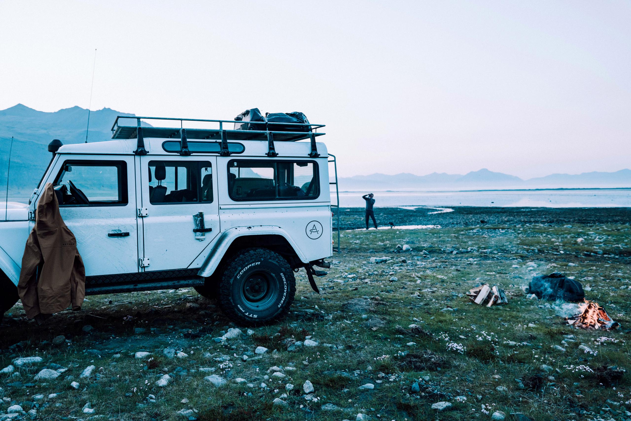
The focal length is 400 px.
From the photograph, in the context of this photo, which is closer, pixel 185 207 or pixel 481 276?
pixel 185 207

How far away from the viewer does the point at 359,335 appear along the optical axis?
5.95m

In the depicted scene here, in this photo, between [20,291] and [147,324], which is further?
[147,324]

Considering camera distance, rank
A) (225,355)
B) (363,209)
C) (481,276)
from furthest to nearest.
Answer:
(363,209)
(481,276)
(225,355)

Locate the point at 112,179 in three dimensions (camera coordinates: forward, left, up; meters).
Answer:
(5.70, 2.92, 0.44)

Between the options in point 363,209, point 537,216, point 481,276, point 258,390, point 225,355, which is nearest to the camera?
point 258,390

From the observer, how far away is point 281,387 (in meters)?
4.35

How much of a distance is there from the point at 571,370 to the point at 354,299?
404cm

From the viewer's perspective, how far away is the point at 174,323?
6547mm

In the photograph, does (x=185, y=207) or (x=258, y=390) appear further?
(x=185, y=207)

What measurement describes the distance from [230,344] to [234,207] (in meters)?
2.06

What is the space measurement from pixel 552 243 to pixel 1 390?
54.3 ft

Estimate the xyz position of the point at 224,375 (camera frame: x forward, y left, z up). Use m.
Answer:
(4.65, 1.07, -1.93)

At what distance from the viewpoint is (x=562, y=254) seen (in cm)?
1302

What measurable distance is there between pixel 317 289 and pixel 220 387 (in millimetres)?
2901

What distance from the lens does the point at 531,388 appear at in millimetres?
4281

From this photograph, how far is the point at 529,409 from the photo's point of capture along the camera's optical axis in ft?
12.7

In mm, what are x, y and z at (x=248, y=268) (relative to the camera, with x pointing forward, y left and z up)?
(6258, 1061, -913)

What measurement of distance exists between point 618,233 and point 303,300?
16.6 metres

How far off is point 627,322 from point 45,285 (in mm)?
8501

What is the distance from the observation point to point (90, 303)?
7.68 metres

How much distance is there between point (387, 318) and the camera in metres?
6.71

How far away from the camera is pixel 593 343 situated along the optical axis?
18.0 ft
